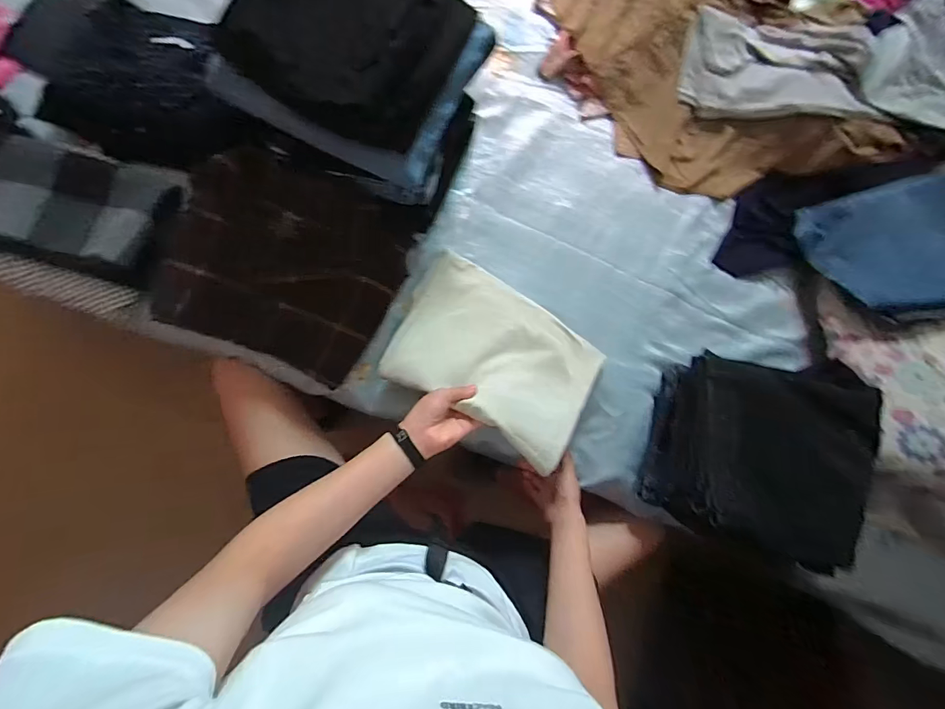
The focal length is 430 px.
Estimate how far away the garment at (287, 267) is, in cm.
59.3
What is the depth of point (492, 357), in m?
0.58
